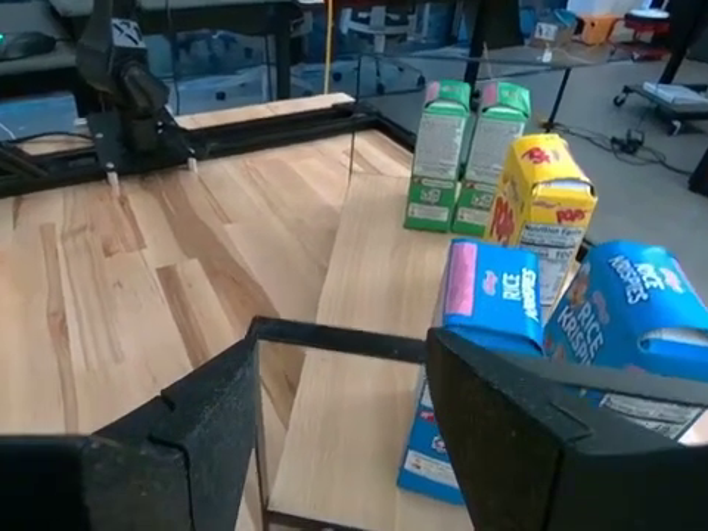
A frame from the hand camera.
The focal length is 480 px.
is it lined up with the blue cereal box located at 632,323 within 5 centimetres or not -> No
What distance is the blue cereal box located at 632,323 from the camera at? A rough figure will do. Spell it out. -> Nineteen centimetres
